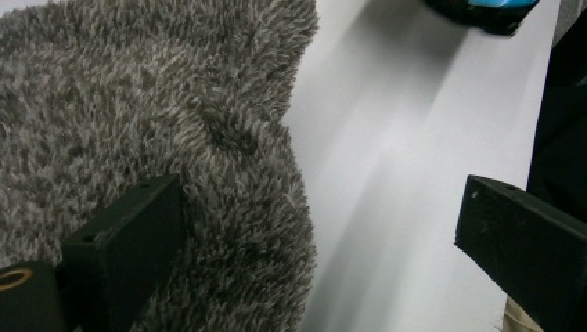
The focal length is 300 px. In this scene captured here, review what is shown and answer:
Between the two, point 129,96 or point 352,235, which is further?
point 352,235

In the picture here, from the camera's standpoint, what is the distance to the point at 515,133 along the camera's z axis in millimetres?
188

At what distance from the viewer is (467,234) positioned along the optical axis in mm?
82

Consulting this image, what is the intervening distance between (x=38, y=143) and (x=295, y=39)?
97mm

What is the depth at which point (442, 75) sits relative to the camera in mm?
199

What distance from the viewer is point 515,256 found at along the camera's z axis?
0.069 m

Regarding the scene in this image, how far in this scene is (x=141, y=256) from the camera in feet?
0.213

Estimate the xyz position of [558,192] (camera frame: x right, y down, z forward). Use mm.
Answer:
(226, 23, 253)

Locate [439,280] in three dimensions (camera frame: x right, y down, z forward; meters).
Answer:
(0.073, 0.057, 0.149)

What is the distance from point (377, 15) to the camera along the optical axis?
21.4 cm

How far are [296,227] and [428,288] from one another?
0.094 metres

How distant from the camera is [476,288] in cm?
14.9

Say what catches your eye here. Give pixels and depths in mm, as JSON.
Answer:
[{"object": "shaggy cloth", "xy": [139, 104], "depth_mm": 99}]

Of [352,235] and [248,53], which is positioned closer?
[248,53]

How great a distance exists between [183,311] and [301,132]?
11.6 cm

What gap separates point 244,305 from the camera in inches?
3.33

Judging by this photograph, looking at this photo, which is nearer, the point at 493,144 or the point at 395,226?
the point at 395,226

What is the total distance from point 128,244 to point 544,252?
87 millimetres
